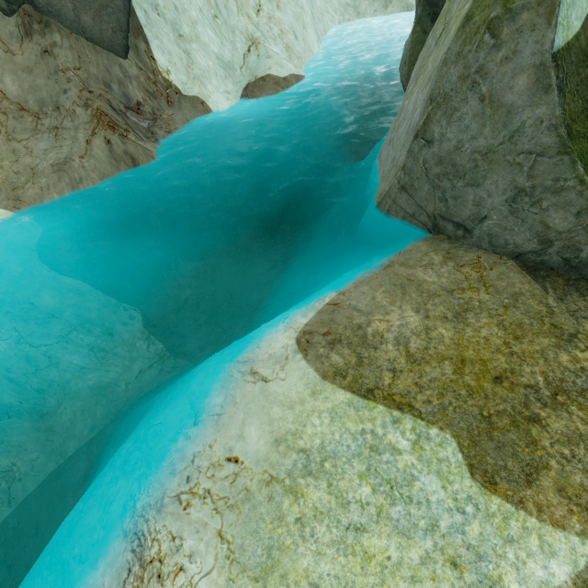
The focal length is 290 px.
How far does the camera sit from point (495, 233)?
702cm

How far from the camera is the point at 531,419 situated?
4.95 m

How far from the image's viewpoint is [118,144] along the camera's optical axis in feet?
41.0

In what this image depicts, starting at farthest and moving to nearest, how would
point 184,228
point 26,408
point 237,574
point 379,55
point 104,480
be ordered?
point 379,55, point 184,228, point 26,408, point 104,480, point 237,574

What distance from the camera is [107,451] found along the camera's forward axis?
897 centimetres

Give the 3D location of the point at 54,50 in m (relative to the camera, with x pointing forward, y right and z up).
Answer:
(12.37, -10.07, 10.22)

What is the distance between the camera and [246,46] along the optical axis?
1728cm

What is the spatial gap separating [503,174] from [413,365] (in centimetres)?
451

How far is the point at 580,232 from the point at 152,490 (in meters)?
9.81

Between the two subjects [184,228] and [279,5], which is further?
[279,5]

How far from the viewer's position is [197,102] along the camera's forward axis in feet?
52.1

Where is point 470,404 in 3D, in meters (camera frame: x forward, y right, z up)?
(5.20, 3.13, -1.96)

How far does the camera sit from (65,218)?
12.3 metres

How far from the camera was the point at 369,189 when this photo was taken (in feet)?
39.3

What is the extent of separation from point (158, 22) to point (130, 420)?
1827 centimetres

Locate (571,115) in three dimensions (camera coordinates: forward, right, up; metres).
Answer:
(5.40, 5.09, 3.28)

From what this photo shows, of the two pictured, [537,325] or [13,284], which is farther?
[13,284]

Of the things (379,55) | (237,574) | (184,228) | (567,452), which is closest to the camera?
(237,574)

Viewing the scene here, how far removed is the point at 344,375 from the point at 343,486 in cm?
186

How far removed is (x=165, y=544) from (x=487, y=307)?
7401 mm

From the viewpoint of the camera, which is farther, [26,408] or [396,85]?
[396,85]

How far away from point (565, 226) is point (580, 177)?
0.99m

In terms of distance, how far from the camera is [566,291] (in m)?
6.44
